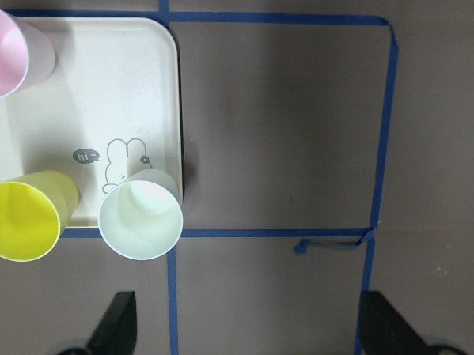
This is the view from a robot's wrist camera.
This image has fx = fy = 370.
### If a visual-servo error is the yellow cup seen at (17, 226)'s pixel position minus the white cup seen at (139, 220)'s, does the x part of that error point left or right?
left

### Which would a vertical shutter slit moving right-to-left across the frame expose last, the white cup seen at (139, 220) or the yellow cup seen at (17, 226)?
the yellow cup

